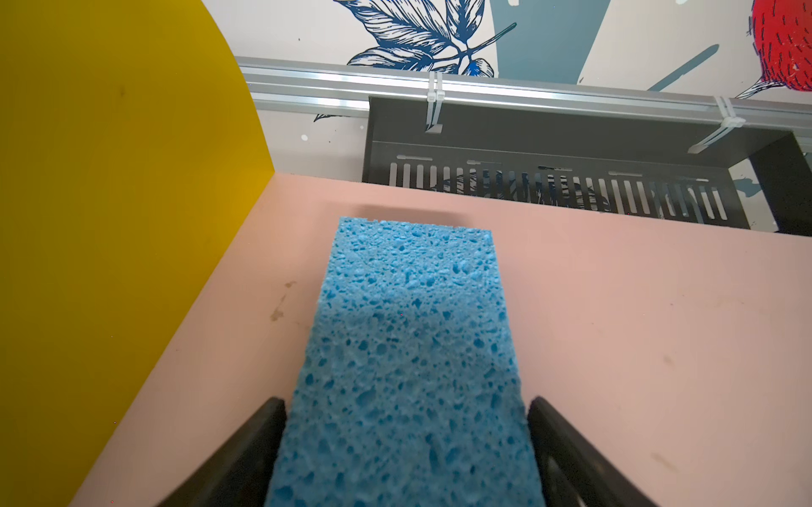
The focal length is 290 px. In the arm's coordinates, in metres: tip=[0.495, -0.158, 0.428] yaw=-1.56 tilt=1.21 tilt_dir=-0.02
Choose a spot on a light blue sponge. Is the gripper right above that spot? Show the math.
Light blue sponge: pixel (408, 333)
Where the gripper would land: (404, 409)
Error right in the picture ≈ 0.000 m
Error up in the picture ≈ 0.021 m
Picture right, in the arm's axes = (cos(yaw), sin(yaw)) = (cos(-1.56), sin(-1.56)) = (0.011, -1.000)
Picture up, in the arm's axes = (-sin(yaw), cos(yaw)) = (1.000, 0.011)
Move = error right × picture right + error up × picture up = 0.000 × (0.011, -1.000) + 0.021 × (1.000, 0.011) = (0.021, 0.000) m
New position = tip + move = (0.495, -0.158) + (0.021, 0.000) = (0.516, -0.158) m
Distance to move = √(0.021² + 0.000²) = 0.021 m
Lined up (within 0.02 m)? 0.021 ≥ 0.02, so no
